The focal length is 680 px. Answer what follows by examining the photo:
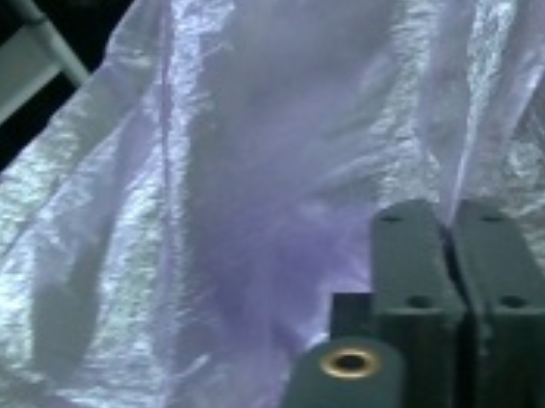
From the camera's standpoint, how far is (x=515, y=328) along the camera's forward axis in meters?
0.076

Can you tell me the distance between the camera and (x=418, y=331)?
0.258 feet

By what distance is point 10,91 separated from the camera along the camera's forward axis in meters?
1.981

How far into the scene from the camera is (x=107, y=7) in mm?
2218

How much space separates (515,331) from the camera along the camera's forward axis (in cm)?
7.6

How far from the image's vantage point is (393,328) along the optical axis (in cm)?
7.9

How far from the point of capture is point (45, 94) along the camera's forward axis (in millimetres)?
2284

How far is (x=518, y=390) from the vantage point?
0.250 feet
